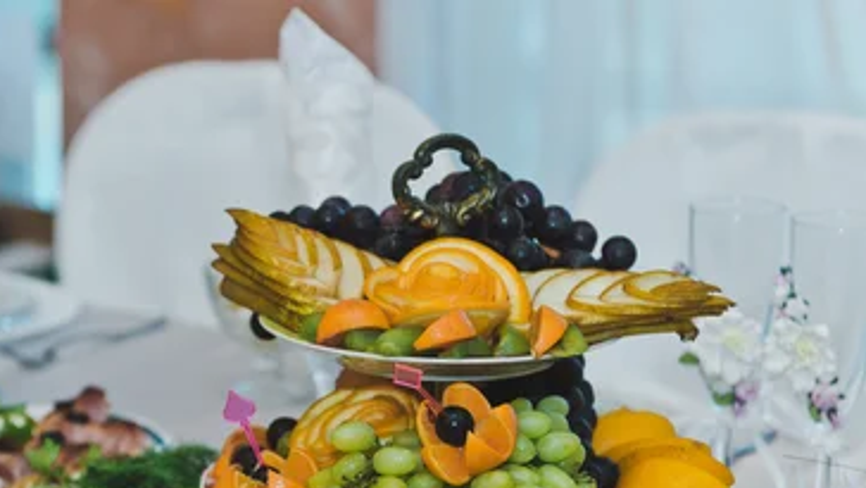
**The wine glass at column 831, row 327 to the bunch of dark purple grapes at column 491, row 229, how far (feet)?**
0.9

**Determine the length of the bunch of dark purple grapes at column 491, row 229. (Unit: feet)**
0.7

